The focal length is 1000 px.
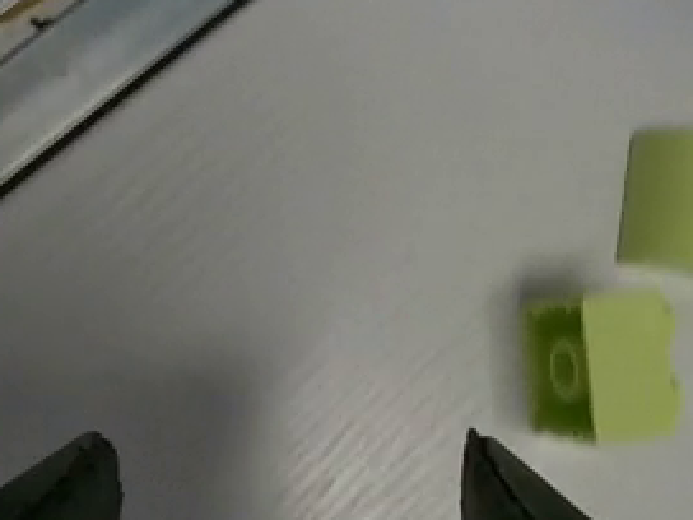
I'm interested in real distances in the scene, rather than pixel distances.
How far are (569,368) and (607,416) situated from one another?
0.067 ft

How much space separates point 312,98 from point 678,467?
127 mm

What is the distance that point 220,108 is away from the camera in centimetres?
22.6

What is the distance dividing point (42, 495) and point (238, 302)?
0.112 metres

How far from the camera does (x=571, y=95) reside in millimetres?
248

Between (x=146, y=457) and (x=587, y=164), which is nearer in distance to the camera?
(x=146, y=457)

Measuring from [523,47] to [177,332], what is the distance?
4.23 inches

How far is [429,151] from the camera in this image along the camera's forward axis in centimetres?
23.7

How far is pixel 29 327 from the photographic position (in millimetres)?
212

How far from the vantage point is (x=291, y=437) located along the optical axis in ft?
0.731

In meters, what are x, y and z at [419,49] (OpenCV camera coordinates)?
(0.017, -0.049, 0.239)

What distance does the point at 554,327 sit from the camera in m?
0.228

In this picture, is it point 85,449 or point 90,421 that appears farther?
point 90,421

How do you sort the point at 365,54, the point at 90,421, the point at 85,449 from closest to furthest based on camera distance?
1. the point at 85,449
2. the point at 90,421
3. the point at 365,54

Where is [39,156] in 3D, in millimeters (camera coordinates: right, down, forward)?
(-67, -22, 218)

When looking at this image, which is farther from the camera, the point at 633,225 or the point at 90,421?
the point at 633,225

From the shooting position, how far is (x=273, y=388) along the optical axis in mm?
223

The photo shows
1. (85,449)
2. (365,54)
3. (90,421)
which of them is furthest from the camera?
(365,54)

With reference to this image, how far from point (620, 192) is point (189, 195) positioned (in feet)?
0.345

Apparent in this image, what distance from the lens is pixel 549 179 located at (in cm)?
24.4

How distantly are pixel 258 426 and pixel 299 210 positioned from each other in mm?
50

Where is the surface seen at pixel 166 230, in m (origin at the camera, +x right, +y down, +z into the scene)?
(-0.040, -0.006, 0.221)

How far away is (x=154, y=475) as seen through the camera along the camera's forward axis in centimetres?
21.5
